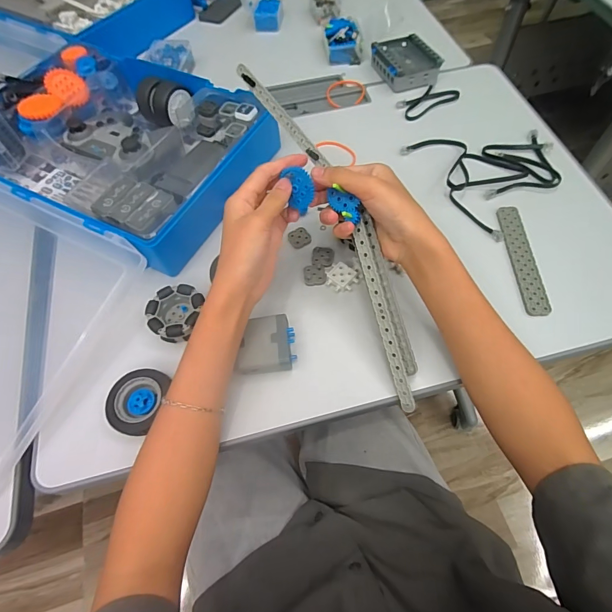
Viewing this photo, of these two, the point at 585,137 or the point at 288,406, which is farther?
the point at 585,137

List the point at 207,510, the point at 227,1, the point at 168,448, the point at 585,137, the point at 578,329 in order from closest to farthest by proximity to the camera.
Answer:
the point at 168,448
the point at 207,510
the point at 578,329
the point at 227,1
the point at 585,137

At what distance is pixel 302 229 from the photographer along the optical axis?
17.78 inches

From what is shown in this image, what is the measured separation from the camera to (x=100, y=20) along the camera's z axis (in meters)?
0.623

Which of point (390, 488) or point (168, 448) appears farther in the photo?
point (390, 488)

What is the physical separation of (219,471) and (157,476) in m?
0.189

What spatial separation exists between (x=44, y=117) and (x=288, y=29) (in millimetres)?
455

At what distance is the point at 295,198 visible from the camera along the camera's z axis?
0.355m

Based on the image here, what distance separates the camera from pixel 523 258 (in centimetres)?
41.3

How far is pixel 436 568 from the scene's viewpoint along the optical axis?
357 millimetres

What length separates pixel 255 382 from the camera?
36.6 cm

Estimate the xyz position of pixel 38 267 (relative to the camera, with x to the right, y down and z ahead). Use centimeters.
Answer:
(-31.9, -4.4, 45.1)

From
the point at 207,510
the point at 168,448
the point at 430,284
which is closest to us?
the point at 168,448

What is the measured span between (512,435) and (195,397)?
0.275 m

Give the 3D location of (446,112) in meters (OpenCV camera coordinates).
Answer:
(0.213, -0.290, 0.546)

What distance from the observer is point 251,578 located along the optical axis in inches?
15.28

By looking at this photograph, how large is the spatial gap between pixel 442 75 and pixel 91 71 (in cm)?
52.7

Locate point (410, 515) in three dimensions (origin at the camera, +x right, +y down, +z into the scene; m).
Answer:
(0.119, 0.237, 0.396)

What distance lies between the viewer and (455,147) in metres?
0.501

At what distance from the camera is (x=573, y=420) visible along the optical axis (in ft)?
0.965

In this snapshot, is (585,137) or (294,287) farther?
(585,137)

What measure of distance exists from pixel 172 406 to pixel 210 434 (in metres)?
0.039

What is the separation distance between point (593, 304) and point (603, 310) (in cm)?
1.5
